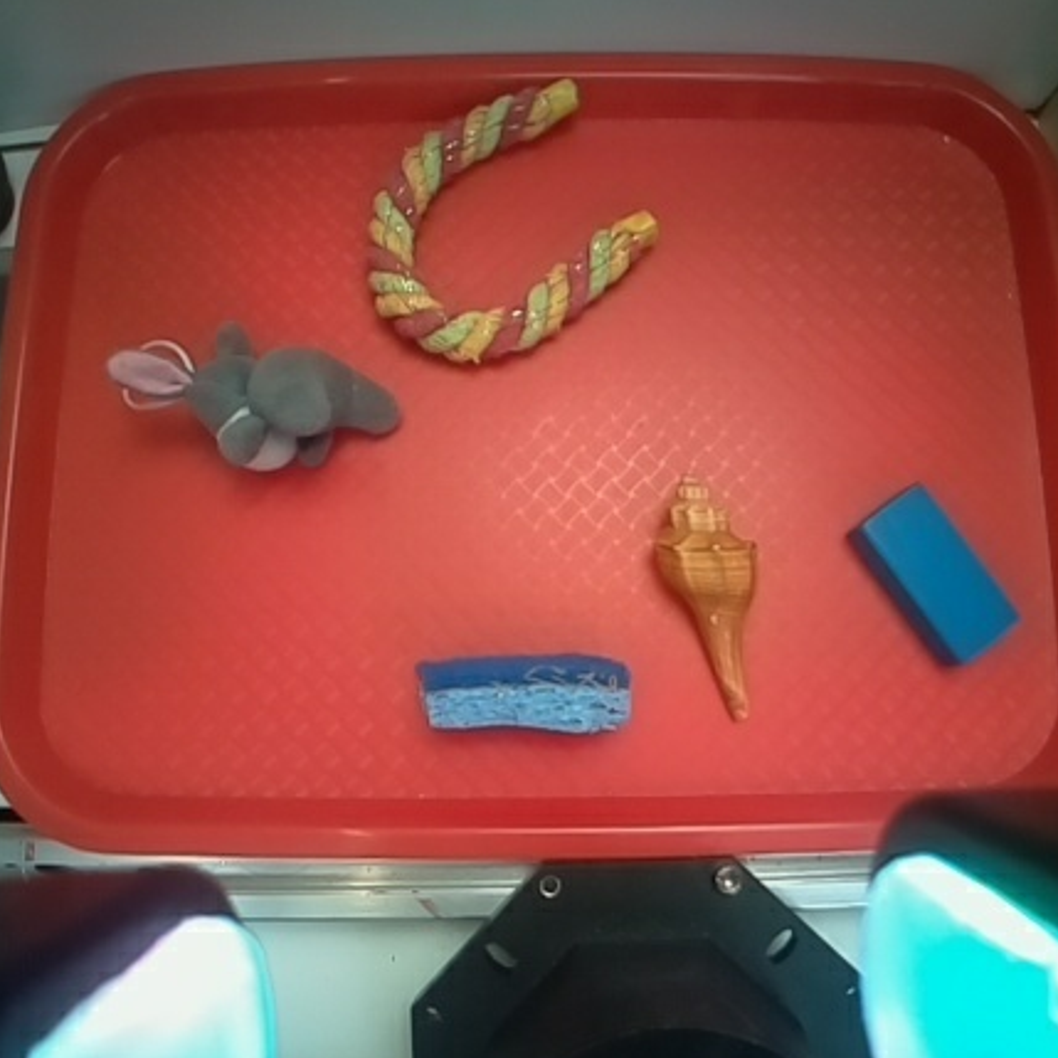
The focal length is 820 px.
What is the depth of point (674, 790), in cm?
32.5
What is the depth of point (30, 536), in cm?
33.7
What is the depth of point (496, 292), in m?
0.350
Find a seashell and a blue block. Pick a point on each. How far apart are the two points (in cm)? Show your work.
Seashell: pixel (709, 590), depth ≈ 31.8 cm
Blue block: pixel (933, 575), depth ≈ 32.3 cm
Gap across the image ≈ 9.2 cm
Depth gap = 32.3 - 31.8 = 0.5 cm
Distance = √(gap across the image² + depth gap²) = √(9.2² + 0.5²) = 9.2 cm
